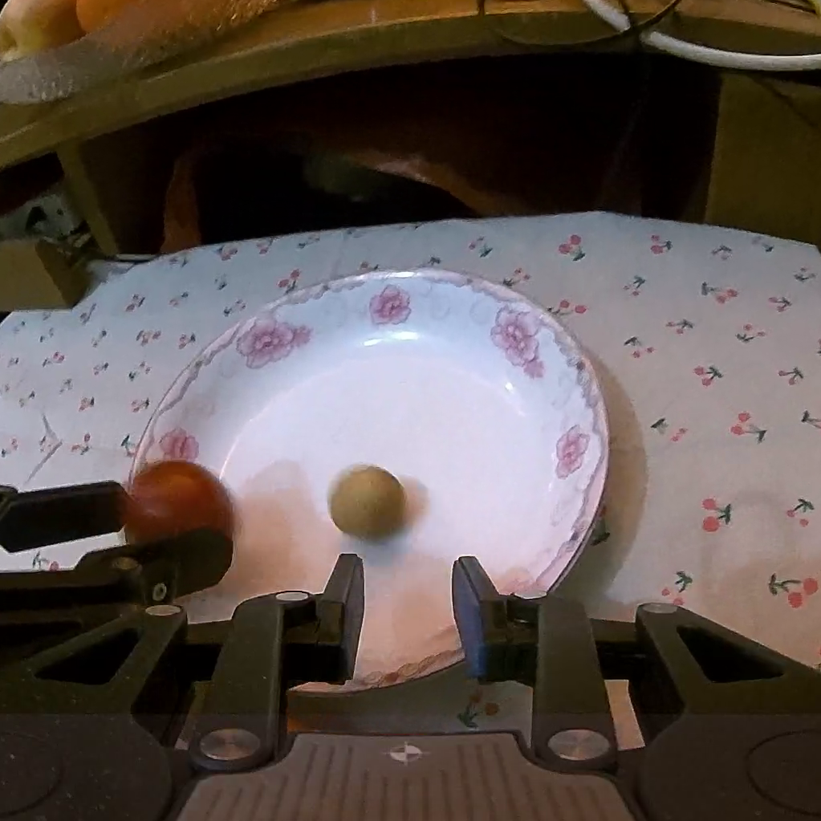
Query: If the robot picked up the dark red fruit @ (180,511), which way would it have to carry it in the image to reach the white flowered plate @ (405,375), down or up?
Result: Up.
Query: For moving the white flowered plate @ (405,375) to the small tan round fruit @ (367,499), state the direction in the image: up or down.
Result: Down.
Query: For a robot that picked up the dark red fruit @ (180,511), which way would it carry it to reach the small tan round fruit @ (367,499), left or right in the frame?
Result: Right.
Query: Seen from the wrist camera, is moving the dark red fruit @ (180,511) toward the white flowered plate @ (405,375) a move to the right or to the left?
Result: Right.
